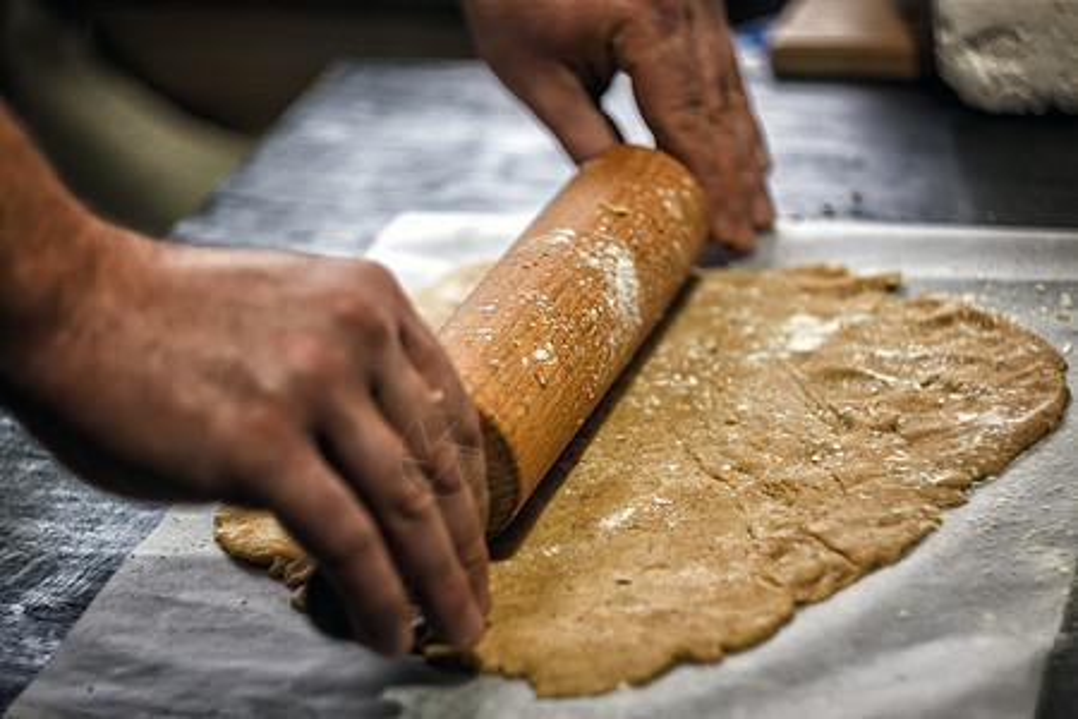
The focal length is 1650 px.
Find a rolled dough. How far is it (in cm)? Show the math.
Position in the image: (748, 468)
Edges: (281, 569), (1021, 331)
Size in the image = sqrt((1021 - 281)^2 + (569 - 331)^2) = 777 px
Actual size: about 31.0 cm
Depth = focal length * actual size / size in the image = 1650 * 31.0 / 777 = 65.8 cm
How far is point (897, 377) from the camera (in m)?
0.702
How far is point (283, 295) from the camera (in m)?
0.543
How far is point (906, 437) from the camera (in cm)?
66.5
